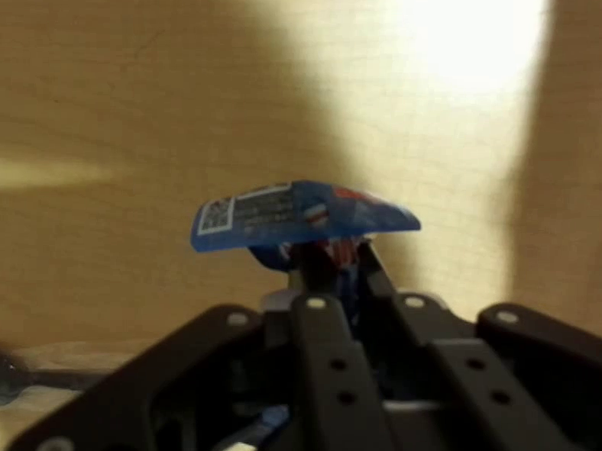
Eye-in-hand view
Can you tell me whether the blue sachet at x=270, y=220 or the surface at x=75, y=257 is closer to the camera?
the blue sachet at x=270, y=220

how far is it the surface at x=429, y=28 to the blue sachet at x=270, y=220
Give it in metres.
0.161 metres

Quick sanity check: the surface at x=66, y=333 more than 0.7 metres out from the camera? Answer yes or no.
no

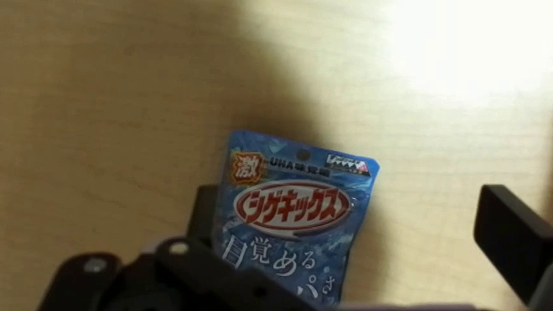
Can you tell me whether the surface at x=190, y=231 or the surface at x=490, y=62 is closer to the camera?
the surface at x=190, y=231

how far is it the blue sachet at x=294, y=207 to the surface at x=490, y=62
Give it in metres.
0.136 metres

Quick sanity check: the blue sachet at x=294, y=207 more than 0.5 metres out from the camera? Answer yes or no.
no

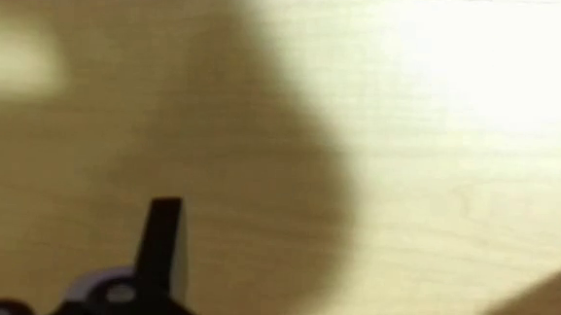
how far is it the surface at x=5, y=239 to the tabletop at x=429, y=185
Give it in metres.
0.232 metres

Quick sanity check: the tabletop at x=429, y=185 more than 0.2 metres out from the camera? Answer yes or no.
yes

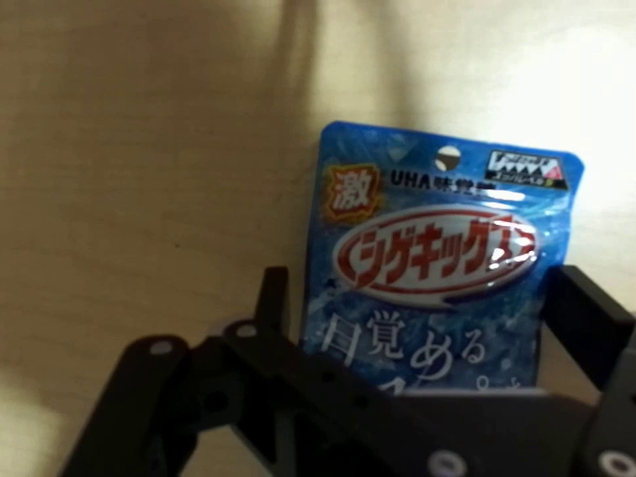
how far is it the sachet at x=432, y=252 to the desk at x=68, y=165
Give it in metres.
0.139 metres

Quick sanity check: the sachet at x=432, y=252 more than 0.08 metres out from the camera? Answer yes or no.
yes

